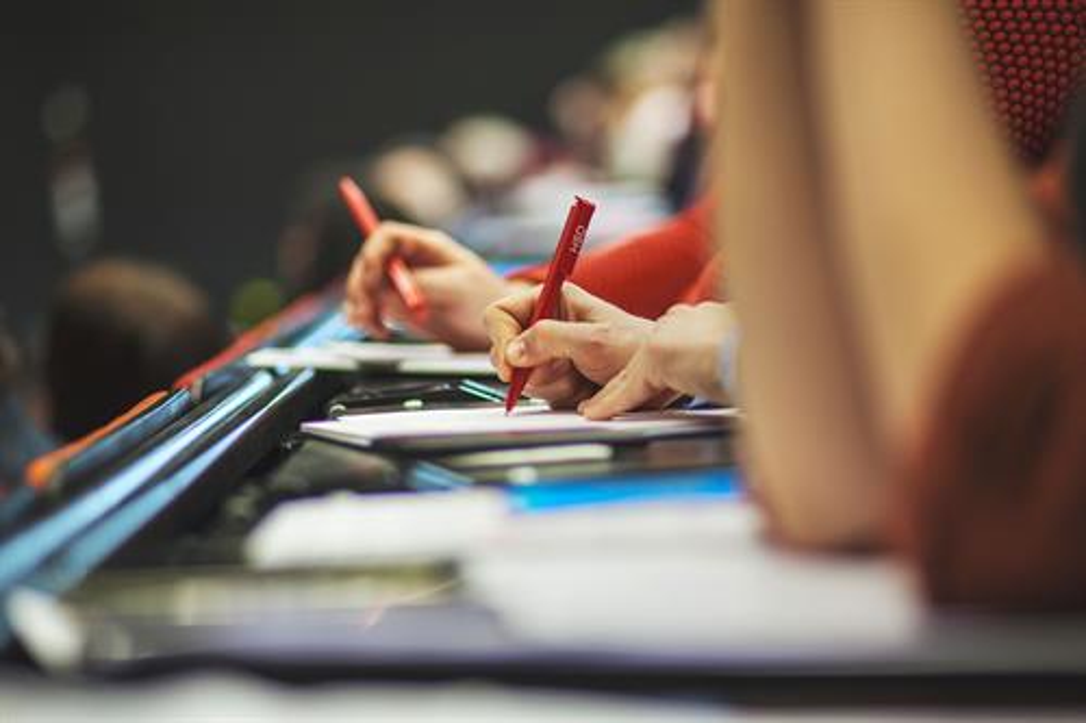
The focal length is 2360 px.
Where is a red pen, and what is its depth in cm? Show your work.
Location: (554, 281)
Endpoints: (507, 413), (585, 200)
Apparent size = √((585 − 507)² + (413 − 200)²) = 227 px
Actual size ≈ 14.3 cm
Distance = focal length × actual size / apparent size = 2360 × 14.3 / 227 = 148.7 cm
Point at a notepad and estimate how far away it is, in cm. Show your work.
Location: (498, 422)
Endpoints: (302, 426), (728, 413)
Apparent size = √((728 − 302)² + (426 − 413)²) = 426 px
Actual size ≈ 25.3 cm
Distance = focal length × actual size / apparent size = 2360 × 25.3 / 426 = 140.2 cm
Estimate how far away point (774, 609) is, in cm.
105.8
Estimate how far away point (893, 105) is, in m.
1.090
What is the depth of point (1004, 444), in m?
1.045
